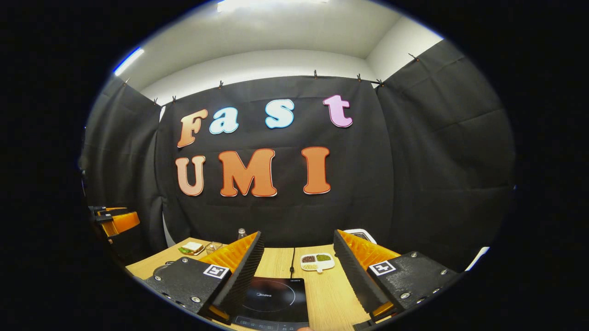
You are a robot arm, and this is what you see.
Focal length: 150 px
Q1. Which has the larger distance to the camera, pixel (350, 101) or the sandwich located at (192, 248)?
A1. pixel (350, 101)

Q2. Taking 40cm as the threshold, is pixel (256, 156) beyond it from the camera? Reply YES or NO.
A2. YES

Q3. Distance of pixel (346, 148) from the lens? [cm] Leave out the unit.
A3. 86.7

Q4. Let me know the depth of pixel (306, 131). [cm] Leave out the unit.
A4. 86.8

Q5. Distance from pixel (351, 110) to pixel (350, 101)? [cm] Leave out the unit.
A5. 8.8

